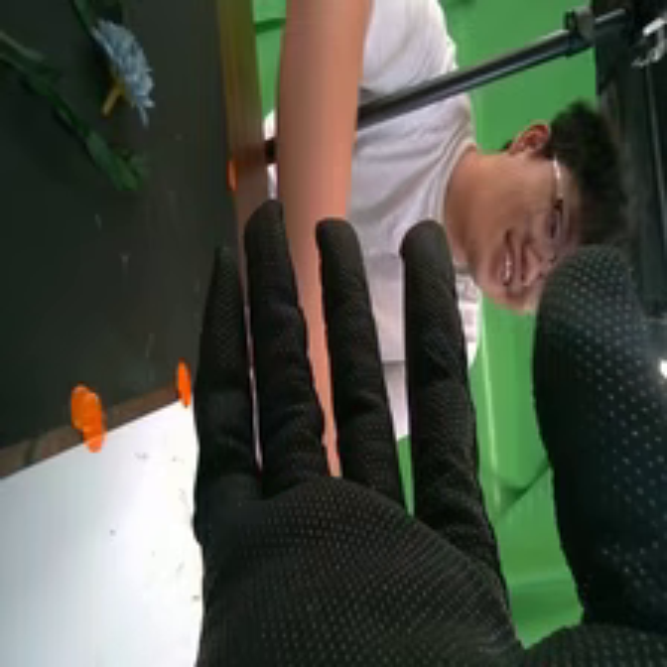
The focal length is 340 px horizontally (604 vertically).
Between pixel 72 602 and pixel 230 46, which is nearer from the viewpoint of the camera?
pixel 72 602

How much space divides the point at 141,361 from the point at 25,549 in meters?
0.084

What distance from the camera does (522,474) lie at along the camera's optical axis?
134.5 centimetres

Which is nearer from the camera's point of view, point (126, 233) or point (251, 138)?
point (126, 233)

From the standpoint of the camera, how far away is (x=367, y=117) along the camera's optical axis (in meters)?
0.499

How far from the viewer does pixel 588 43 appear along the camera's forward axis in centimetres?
44.1

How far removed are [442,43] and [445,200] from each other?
5.41 inches

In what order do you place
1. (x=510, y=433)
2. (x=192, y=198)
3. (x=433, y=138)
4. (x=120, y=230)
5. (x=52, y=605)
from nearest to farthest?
(x=52, y=605) → (x=120, y=230) → (x=192, y=198) → (x=433, y=138) → (x=510, y=433)

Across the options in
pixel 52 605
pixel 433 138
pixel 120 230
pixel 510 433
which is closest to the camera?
pixel 52 605

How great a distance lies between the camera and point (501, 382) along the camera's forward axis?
1369 mm

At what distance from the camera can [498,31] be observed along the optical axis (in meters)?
1.387

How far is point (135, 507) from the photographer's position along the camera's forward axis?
0.654ft

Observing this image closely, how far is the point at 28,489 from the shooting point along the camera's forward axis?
0.144m

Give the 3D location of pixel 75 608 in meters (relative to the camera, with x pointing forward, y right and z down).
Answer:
(0.159, -0.124, 0.074)

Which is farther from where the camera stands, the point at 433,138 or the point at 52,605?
the point at 433,138

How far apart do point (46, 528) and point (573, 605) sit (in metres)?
1.677

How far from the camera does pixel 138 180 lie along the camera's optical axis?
0.732 ft

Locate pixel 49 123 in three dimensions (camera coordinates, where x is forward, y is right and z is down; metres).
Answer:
(0.167, -0.144, -0.059)

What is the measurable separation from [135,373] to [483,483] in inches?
55.76

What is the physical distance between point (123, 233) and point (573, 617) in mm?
1675

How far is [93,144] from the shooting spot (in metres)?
0.191

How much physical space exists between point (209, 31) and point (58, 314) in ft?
0.839

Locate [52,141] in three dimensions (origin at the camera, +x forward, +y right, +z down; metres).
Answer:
(0.168, -0.143, -0.054)
